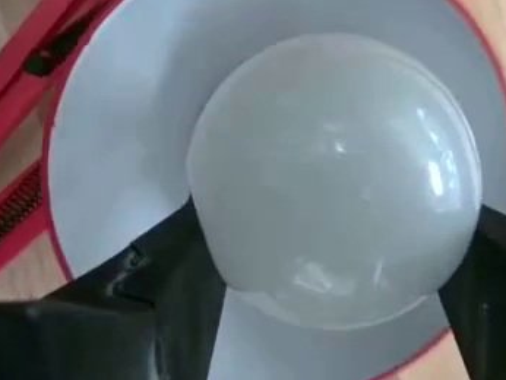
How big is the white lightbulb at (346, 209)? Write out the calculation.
True span ≈ 5.3 cm
Opposite edges: (290, 38), (384, 321)
Span in the image = √((384 − 290)² + (321 − 38)²) = 298 px
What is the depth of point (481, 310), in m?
0.079
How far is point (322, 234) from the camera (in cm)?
7.8
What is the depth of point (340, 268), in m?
0.079
